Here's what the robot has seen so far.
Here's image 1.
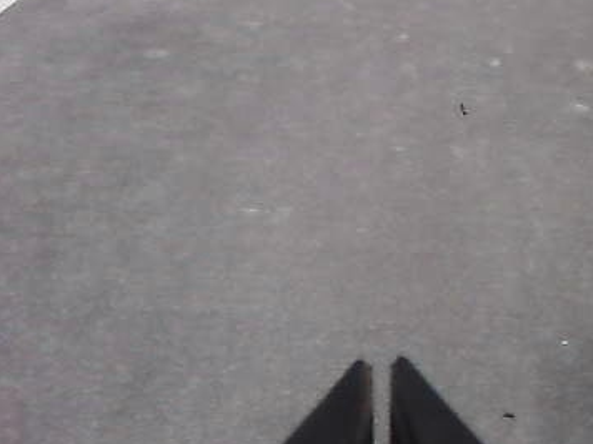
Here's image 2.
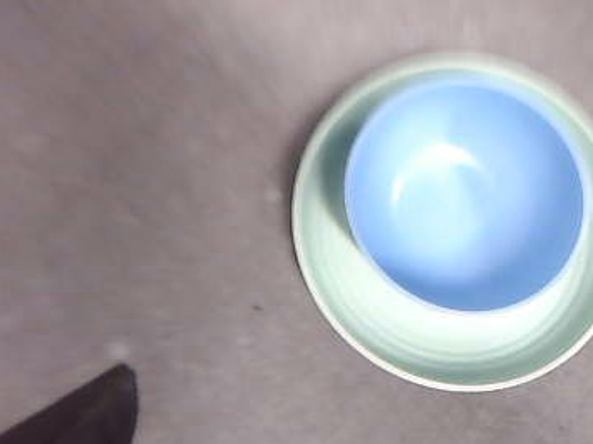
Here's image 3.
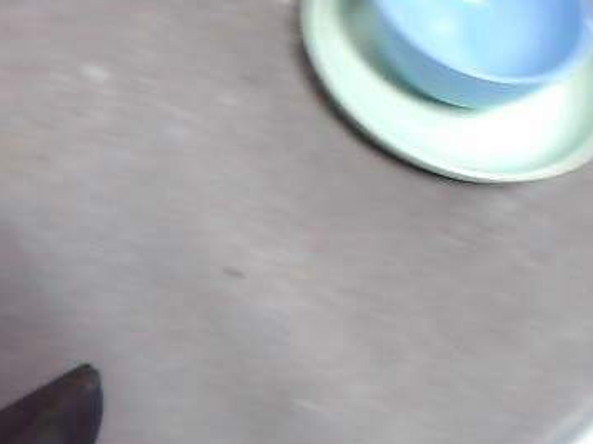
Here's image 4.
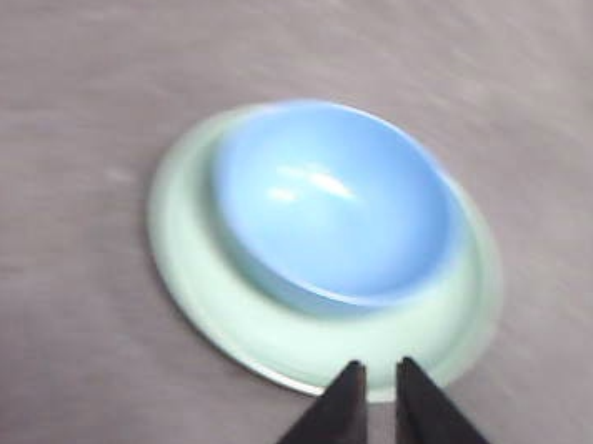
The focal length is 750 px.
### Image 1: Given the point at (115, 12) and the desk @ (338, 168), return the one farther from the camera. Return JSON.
{"answer": "point at (115, 12)"}

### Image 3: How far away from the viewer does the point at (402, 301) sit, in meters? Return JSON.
{"answer_m": 0.38}

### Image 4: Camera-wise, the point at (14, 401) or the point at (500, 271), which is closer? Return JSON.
{"answer": "point at (14, 401)"}

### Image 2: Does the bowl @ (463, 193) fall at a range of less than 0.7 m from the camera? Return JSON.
{"answer": true}

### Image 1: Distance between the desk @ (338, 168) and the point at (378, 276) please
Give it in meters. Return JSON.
{"answer_m": 0.10}

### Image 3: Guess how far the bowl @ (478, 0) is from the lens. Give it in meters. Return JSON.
{"answer_m": 0.47}

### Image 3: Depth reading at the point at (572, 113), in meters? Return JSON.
{"answer_m": 0.46}

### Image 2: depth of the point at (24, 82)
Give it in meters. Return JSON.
{"answer_m": 0.48}

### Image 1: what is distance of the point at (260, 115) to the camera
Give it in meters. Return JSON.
{"answer_m": 0.46}

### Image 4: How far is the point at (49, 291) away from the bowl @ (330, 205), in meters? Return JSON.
{"answer_m": 0.17}

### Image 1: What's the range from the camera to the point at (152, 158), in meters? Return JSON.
{"answer_m": 0.42}

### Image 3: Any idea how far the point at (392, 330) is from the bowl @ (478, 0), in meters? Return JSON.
{"answer_m": 0.23}

